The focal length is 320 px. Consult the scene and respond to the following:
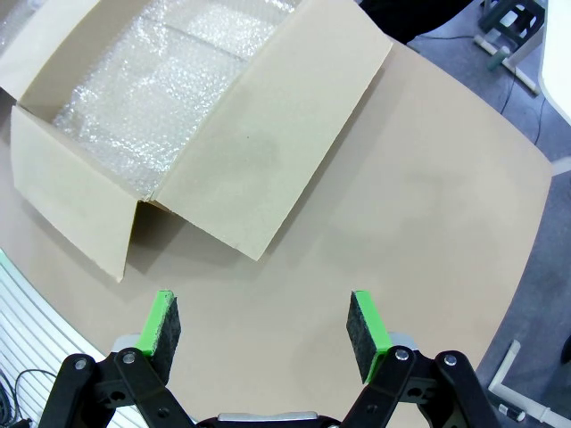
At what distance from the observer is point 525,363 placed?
119.1cm

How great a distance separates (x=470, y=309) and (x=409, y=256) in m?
0.121

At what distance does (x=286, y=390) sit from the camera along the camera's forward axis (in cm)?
35.7

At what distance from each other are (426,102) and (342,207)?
0.659ft

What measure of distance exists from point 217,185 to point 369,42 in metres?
0.248

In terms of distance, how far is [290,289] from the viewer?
372 millimetres

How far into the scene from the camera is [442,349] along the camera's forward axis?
0.366 meters

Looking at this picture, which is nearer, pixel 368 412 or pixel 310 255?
pixel 368 412

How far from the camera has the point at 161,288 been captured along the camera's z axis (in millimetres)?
368

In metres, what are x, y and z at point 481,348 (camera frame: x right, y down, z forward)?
(0.272, 0.178, 0.367)

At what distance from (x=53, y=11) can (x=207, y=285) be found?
46.7 cm

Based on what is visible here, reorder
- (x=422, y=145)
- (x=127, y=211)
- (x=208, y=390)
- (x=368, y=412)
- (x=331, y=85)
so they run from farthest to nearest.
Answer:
(x=422, y=145)
(x=208, y=390)
(x=331, y=85)
(x=127, y=211)
(x=368, y=412)

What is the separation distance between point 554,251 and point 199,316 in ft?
5.811

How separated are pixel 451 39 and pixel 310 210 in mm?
1658

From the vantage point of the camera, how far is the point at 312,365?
36.2cm

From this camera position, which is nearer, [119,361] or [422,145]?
[119,361]

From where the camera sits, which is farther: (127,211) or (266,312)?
(266,312)

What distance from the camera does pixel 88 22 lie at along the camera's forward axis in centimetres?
34.9

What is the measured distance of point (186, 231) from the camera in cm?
37.7

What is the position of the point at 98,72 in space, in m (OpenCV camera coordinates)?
(-0.285, -0.225, 0.397)

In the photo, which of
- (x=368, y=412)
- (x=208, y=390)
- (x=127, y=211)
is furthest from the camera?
(x=208, y=390)

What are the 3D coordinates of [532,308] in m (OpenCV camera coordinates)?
(1.230, 0.443, 1.230)

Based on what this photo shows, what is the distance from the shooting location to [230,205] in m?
0.302
